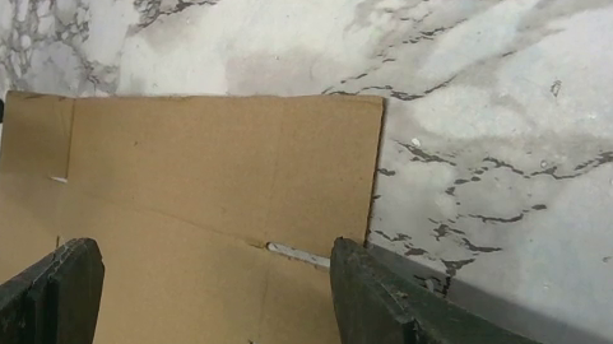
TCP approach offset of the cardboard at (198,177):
5.5 cm.
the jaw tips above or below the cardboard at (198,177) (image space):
Below.
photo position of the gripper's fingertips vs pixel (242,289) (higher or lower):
Higher.
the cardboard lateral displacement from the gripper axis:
0.8 cm left.
